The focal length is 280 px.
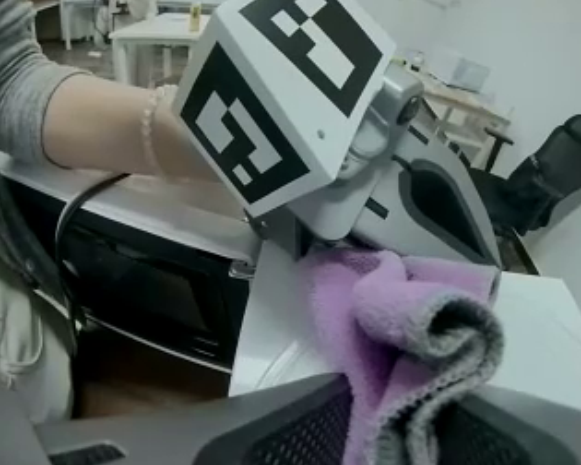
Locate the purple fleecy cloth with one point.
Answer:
(401,316)

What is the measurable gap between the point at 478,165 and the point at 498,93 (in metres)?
0.764

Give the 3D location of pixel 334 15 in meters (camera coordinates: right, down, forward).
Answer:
(0.011, -0.089, 0.100)

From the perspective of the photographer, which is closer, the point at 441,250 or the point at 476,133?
the point at 441,250

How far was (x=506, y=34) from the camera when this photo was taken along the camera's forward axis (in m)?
1.825

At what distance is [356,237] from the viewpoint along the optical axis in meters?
0.130

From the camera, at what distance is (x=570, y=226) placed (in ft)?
3.820

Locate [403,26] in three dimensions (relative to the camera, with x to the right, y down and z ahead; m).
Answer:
(1.446, -3.178, 3.480)

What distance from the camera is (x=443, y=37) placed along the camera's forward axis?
3.105 metres

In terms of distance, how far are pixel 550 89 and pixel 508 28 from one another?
104.8 cm

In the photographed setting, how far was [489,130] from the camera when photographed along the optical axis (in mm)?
1408

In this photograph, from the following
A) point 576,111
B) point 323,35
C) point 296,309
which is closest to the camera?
point 323,35

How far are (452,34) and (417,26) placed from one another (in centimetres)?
77.6

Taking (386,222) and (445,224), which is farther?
(445,224)

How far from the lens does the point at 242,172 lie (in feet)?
0.383

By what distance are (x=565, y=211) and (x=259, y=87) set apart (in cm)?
208.0

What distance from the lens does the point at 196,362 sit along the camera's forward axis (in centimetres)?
35.2

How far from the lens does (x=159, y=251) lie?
0.206m
